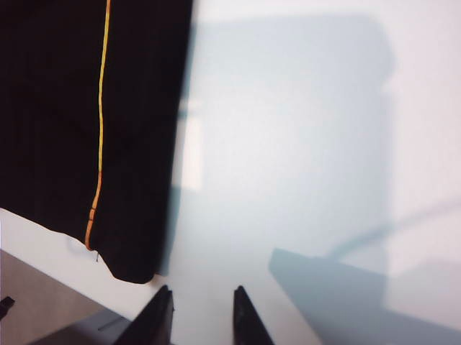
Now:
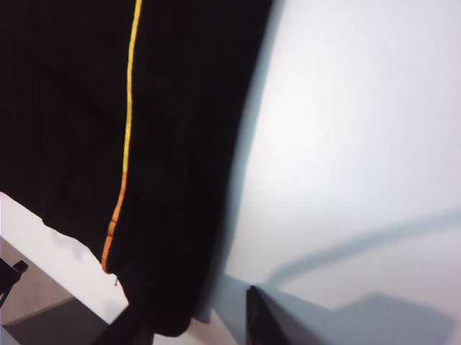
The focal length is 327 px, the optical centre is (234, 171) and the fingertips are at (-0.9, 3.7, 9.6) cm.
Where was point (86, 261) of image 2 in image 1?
[78, 253]
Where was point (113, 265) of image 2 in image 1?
[94, 242]
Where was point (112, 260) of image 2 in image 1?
[93, 238]
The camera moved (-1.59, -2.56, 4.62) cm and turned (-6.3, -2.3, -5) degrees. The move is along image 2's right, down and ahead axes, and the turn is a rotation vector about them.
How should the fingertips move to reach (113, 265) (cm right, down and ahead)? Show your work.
Match in image 1: (94, 242)
Lens distortion: small
Corrected for the turn = (94, 242) rotated by (6.3, 2.3, 5) degrees = (107, 193)
Shift in y = 193 - 265 = -72 px
Pixels from centre = 193 - 171 = 22 px
Depth = (focal length * move down - pixels from centre * move ahead) / shift = (327 * (-2.56) - 22 * 4.62) / (-72) = (-837.12 - 101.64) / (-72) = -938.76 / (-72) = 13.0 cm
Right of the camera = (x - centre x) * depth / focal length = (113 - 234) * 13.0 / 327 = -4.8 cm
Down from the camera = (y - centre y) * depth / focal length = (265 - 171) * 13.0 / 327 = 3.7 cm
From the fingertips = (right, down, depth) - fingertips = (-4.8, 3.7, 13.0) - (-0.9, 3.7, 9.6) = (-3.9, 0.0, 3.4) cm
Is that point where the fingertips would close? no
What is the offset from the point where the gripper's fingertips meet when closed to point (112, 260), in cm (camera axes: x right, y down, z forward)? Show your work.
Match in image 1: (93, 238)
Lens distortion: small
Corrected for the turn = (93, 238) rotated by (6.3, 2.3, 5) degrees = (107, 189)
Shift in y = 189 - 260 = -71 px
Pixels from centre = 189 - 171 = 18 px
Depth = (focal length * move down - pixels from centre * move ahead) / shift = (327 * (-2.56) - 18 * 4.62) / (-71) = (-837.12 - 83.16) / (-71) = -920.28 / (-71) = 13.0 cm
Right of the camera = (x - centre x) * depth / focal length = (112 - 234) * 13.0 / 327 = -4.9 cm
Down from the camera = (y - centre y) * depth / focal length = (260 - 171) * 13.0 / 327 = 3.5 cm
From the fingertips = (right, down, depth) - fingertips = (-4.9, 3.5, 13.0) - (-0.9, 3.7, 9.6) = (-4.0, -0.2, 3.4) cm
Is that point where the fingertips would close? no
